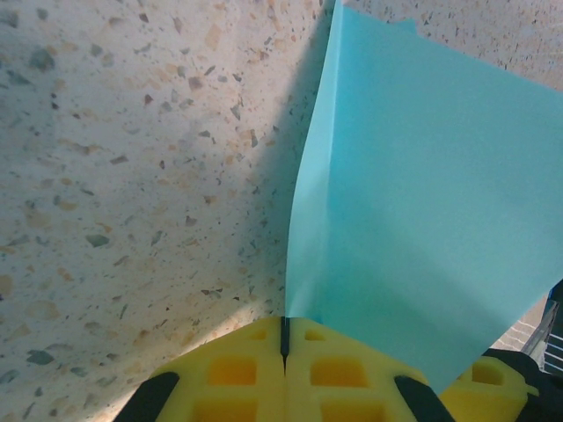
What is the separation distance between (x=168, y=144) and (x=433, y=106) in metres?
0.08

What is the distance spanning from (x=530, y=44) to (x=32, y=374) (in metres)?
0.28

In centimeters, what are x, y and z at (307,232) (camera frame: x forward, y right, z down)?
(11.3, 0.9, 0.7)

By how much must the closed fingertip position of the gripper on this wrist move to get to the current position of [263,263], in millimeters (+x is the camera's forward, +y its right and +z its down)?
(12, -7, -18)

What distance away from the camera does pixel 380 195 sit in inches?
4.40

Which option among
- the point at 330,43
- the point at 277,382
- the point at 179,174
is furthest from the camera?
the point at 330,43

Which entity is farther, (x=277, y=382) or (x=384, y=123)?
(x=384, y=123)

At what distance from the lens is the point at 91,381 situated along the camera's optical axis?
7.8cm

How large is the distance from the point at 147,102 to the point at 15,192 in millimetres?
30

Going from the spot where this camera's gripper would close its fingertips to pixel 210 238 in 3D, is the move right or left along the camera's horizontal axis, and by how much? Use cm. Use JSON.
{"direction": "left", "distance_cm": 2.0}

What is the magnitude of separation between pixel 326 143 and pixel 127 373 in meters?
0.09

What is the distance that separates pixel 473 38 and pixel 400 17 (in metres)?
0.06

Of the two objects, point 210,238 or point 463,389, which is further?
point 463,389

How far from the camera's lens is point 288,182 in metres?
0.10

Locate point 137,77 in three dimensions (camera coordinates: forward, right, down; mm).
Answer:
(70, -30, -27)

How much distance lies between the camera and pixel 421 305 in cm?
11.7

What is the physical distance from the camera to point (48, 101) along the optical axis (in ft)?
0.20

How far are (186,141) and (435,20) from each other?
117 mm

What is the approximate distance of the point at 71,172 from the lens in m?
0.07

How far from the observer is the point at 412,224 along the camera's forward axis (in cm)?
11.1

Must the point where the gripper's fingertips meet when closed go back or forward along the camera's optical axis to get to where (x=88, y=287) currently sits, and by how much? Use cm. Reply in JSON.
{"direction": "back", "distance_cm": 2.0}

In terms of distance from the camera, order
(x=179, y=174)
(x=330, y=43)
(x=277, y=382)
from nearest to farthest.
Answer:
(x=277, y=382) < (x=179, y=174) < (x=330, y=43)

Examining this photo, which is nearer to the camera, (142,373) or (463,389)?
(142,373)

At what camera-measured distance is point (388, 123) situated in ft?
0.35

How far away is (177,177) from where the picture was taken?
8.1 centimetres

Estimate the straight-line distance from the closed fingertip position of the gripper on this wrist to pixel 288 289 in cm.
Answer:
2.1

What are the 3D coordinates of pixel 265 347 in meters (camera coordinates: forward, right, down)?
(0.072, -0.003, 0.029)
